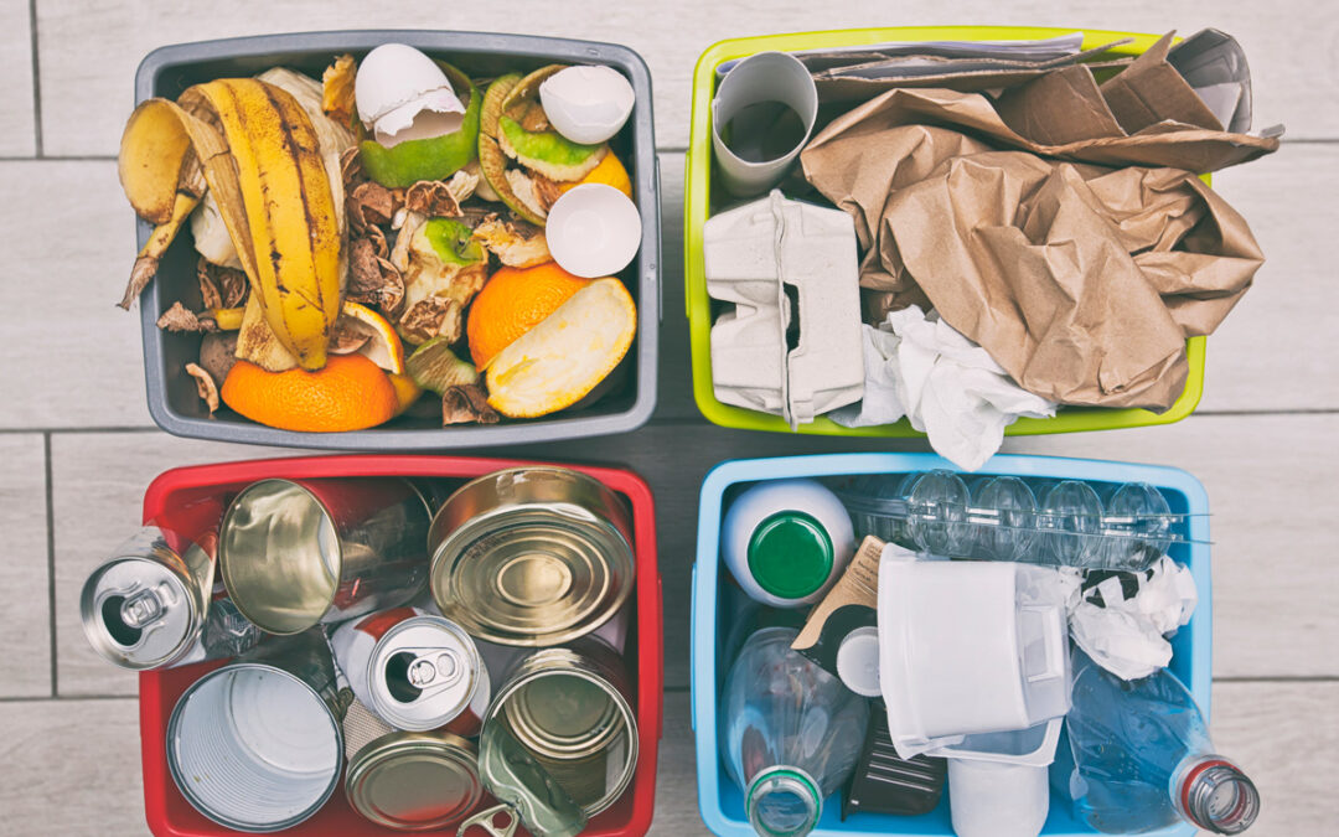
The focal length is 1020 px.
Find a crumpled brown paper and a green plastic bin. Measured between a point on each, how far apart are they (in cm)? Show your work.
Crumpled brown paper: pixel (1042, 256), depth ~ 50.1 cm
Green plastic bin: pixel (703, 212), depth ~ 55.7 cm
Gap across the image ~ 16.7 cm
Depth gap = 55.7 - 50.1 = 5.6 cm
Straight-line distance = sqrt(gap across the image**2 + depth gap**2) = sqrt(16.7**2 + 5.6**2) = 17.6 cm
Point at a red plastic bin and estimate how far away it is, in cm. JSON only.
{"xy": [449, 468], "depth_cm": 56.0}
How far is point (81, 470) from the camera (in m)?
0.743
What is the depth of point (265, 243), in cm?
50.0
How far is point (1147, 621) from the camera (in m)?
0.542
